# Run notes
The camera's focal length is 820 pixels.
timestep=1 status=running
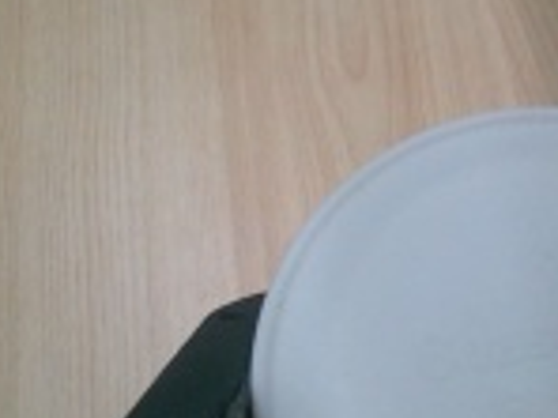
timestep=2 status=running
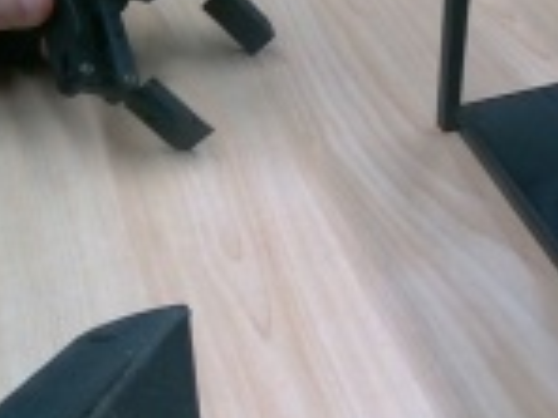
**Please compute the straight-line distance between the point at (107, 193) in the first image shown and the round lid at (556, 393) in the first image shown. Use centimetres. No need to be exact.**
22cm

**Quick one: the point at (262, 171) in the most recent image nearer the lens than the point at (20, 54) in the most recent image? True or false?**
True

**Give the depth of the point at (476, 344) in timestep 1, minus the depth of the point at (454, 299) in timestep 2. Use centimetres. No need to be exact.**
-30cm

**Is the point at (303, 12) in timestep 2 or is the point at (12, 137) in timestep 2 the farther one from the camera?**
The point at (303, 12) in timestep 2

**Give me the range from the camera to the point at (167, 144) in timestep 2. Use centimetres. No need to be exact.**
46cm

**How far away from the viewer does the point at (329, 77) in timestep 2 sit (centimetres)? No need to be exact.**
50cm

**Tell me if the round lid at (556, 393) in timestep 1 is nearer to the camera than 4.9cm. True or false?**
False

